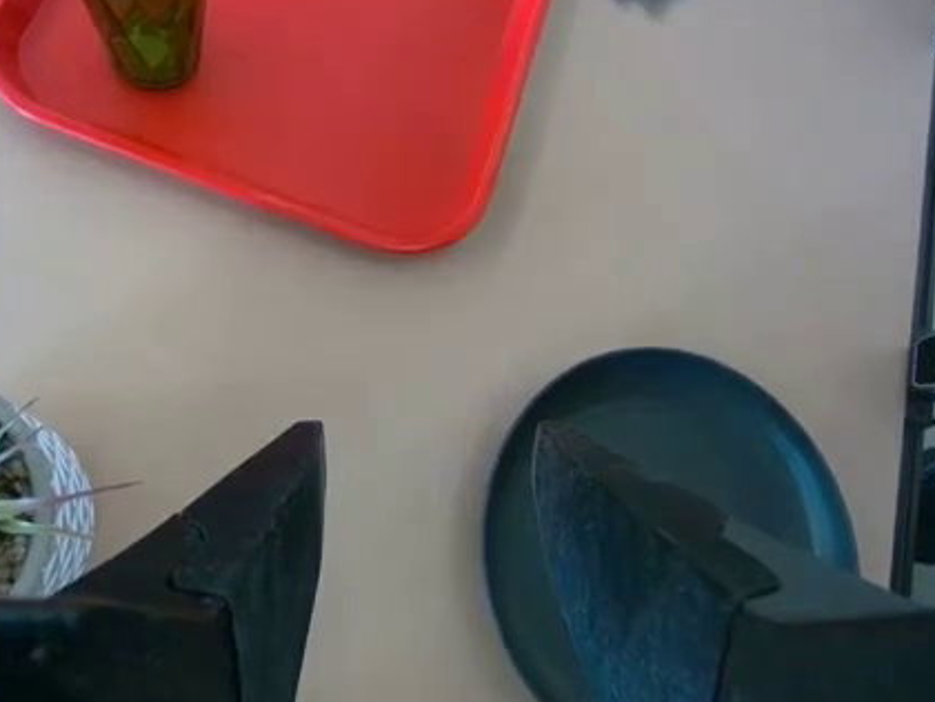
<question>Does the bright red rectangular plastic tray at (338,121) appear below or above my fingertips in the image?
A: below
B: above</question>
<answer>B</answer>
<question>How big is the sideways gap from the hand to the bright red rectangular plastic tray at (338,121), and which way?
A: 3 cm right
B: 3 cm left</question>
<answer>B</answer>
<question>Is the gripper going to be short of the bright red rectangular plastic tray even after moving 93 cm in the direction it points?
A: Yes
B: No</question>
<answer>B</answer>
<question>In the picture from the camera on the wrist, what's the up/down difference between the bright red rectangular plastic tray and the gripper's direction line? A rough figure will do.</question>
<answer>2 cm up</answer>
